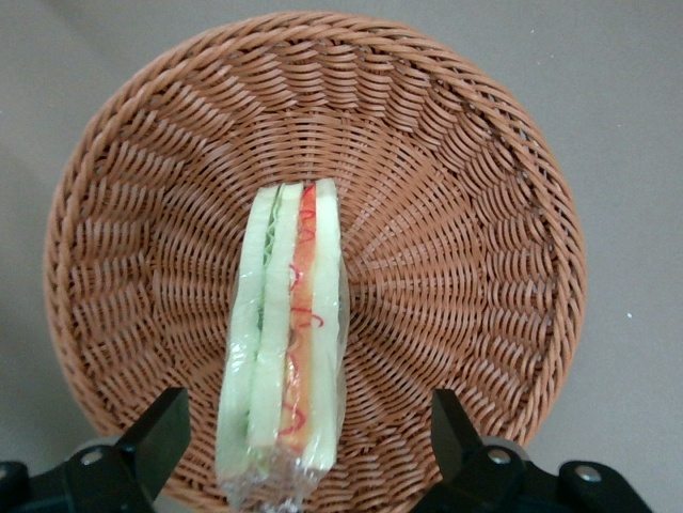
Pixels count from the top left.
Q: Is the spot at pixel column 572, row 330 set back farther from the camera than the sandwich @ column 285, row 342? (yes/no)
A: yes
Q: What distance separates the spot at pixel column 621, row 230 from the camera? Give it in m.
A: 0.27
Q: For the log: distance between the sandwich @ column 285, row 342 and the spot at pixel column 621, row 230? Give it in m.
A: 0.23
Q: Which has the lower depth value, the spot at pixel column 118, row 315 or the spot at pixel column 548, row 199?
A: spot at pixel column 548, row 199
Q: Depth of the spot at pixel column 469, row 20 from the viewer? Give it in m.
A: 0.25
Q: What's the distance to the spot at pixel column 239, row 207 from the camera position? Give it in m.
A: 0.26
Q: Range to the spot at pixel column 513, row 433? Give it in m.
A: 0.23
